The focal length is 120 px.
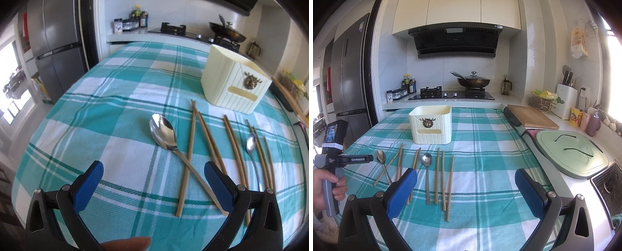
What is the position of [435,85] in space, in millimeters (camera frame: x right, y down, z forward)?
(-359, -580, 1328)

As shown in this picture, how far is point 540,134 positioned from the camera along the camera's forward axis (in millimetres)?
389

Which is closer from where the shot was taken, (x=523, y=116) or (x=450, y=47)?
(x=523, y=116)

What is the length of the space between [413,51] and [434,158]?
1.417 meters

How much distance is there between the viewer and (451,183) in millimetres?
293

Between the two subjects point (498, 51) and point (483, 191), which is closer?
point (483, 191)

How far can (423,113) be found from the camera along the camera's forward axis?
50.6cm

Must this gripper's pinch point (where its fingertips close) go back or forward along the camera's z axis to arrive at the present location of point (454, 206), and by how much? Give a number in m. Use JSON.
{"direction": "forward", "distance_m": 0.106}

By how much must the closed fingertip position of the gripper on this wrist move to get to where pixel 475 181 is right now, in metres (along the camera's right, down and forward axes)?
(0.025, 0.094, 0.176)

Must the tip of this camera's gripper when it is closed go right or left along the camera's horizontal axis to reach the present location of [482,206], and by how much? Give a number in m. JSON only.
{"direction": "right", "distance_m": 0.038}

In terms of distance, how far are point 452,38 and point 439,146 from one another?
111.8cm

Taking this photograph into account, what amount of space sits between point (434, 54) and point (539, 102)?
1147 mm

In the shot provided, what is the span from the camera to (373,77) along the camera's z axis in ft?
2.206

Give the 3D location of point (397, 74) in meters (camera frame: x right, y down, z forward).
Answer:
(-0.743, -0.647, 1.013)

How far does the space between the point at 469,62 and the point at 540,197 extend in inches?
56.18

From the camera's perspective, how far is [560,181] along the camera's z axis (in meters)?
0.218

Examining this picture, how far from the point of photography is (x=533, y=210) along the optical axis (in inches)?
2.61

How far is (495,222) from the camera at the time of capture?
0.636ft

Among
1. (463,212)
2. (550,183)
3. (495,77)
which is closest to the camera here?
(463,212)

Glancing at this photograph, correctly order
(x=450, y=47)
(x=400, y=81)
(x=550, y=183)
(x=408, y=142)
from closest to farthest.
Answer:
(x=550, y=183), (x=408, y=142), (x=450, y=47), (x=400, y=81)

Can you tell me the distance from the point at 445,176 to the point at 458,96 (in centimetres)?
76.4

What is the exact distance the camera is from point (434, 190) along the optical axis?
10.73 inches

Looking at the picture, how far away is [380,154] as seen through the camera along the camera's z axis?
34.4 cm

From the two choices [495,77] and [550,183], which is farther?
[495,77]

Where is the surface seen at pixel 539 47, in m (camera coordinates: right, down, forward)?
(0.638, -0.739, 0.662)

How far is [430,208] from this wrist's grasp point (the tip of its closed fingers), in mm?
183

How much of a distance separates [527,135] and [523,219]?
31.6cm
